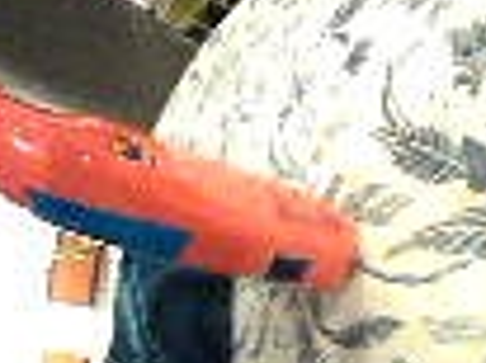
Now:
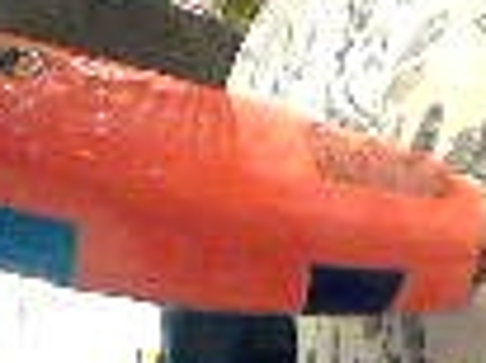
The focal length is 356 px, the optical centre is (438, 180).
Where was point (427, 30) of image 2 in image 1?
[340, 120]
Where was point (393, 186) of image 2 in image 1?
[312, 220]
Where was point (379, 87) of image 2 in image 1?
[307, 150]
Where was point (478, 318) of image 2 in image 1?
[348, 293]
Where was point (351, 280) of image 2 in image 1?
[287, 262]
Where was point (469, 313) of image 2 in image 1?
[344, 291]
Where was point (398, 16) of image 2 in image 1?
[323, 101]
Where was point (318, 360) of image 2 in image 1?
[250, 332]
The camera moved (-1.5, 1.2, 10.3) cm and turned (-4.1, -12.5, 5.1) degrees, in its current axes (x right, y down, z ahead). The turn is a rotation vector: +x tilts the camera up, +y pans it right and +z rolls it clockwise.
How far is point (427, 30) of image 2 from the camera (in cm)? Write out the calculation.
Match in image 1: (340, 120)
Lens distortion: too large to triangulate
Depth ≈ 16.1 cm
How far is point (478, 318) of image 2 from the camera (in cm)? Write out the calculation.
Match in image 1: (348, 293)
Lens distortion: too large to triangulate
Depth ≈ 10.7 cm
